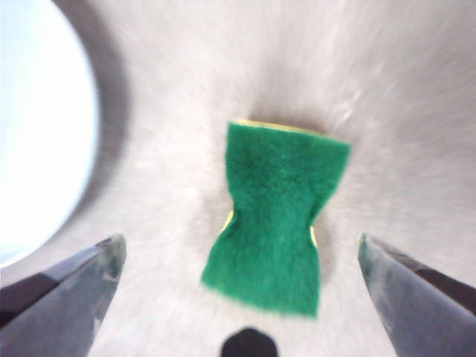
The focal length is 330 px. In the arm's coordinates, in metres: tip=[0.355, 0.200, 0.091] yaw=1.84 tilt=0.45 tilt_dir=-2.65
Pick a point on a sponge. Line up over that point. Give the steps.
Sponge: pixel (285, 170)
Where the gripper would land: (252, 231)
Gap right in the picture: about 0.017 m
Gap up in the picture: about 0.032 m
Picture right, in the arm's axes = (cos(yaw), sin(yaw)) = (cos(1.84), sin(1.84)) = (-0.266, 0.964)
Picture up, in the arm's axes = (-sin(yaw), cos(yaw)) = (-0.964, -0.266)
Move = gap right * picture right + gap up * picture up = 0.017 * (-0.266, 0.964) + 0.032 * (-0.964, -0.266) = (-0.035, 0.008) m
Target = tip + move = (0.355, 0.200) + (-0.035, 0.008) = (0.320, 0.208) m
Distance to move = sqrt((-0.035)^2 + 0.008^2) = 0.036 m
Already lined up (within 0.02 m)? 0.036 >= 0.02, so no
